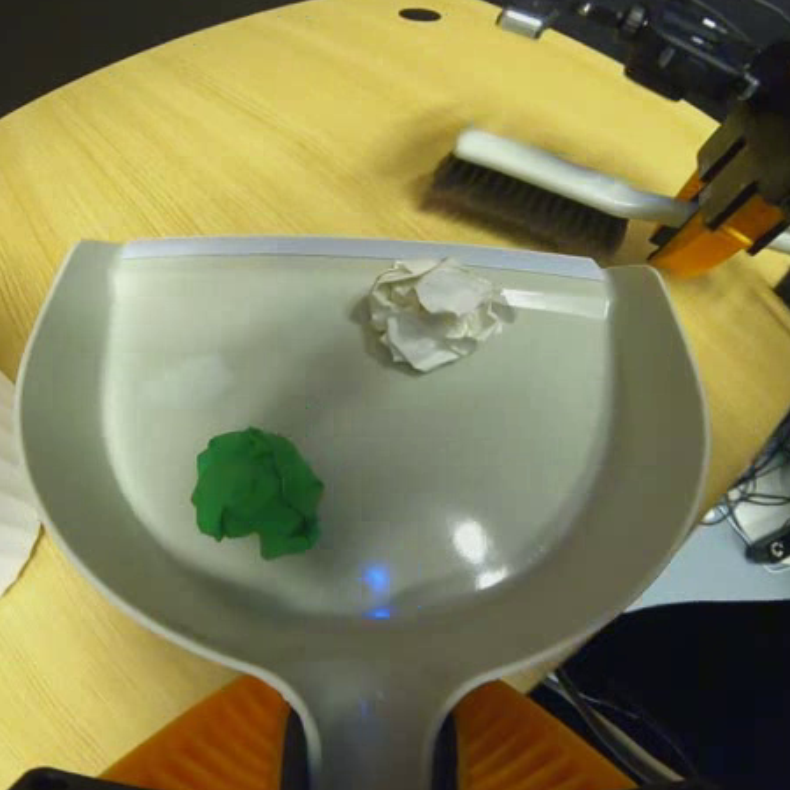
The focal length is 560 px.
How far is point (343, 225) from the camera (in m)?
0.326
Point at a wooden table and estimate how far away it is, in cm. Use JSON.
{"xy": [222, 143], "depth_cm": 34.4}
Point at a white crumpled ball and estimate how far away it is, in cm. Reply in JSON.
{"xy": [434, 313], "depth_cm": 16.3}
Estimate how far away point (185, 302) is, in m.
0.178
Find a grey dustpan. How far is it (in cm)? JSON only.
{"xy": [573, 494], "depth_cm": 15.6}
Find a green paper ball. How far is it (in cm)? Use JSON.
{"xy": [258, 490], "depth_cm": 15.1}
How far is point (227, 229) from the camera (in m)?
0.318
